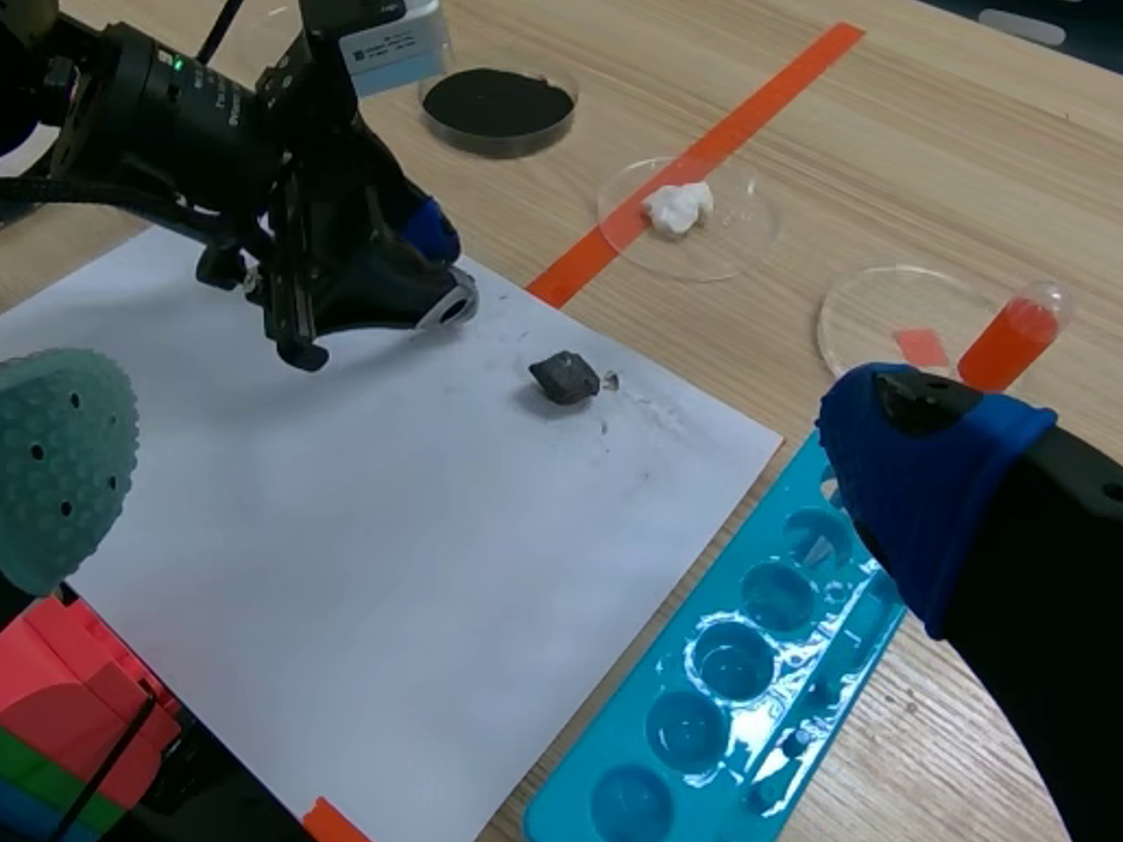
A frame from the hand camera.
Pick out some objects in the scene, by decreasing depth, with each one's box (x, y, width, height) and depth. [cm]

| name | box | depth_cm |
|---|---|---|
| petri dish with black powder | [419, 50, 159, 109] | 48.0 |
| clear petri dish | [597, 157, 184, 124] | 43.1 |
| white cotton ball | [643, 183, 70, 55] | 41.9 |
| clear petri dish | [816, 266, 181, 111] | 39.7 |
| red test tube | [957, 281, 116, 112] | 32.6 |

